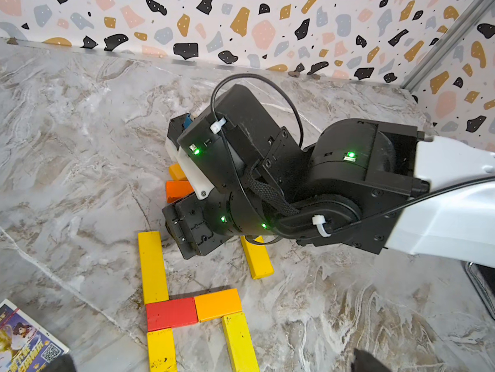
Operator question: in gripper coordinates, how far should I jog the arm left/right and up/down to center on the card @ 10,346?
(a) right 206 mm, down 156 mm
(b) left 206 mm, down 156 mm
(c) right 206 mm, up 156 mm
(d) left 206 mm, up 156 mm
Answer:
(b)
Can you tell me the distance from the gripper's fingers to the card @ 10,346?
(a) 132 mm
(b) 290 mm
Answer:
(b)
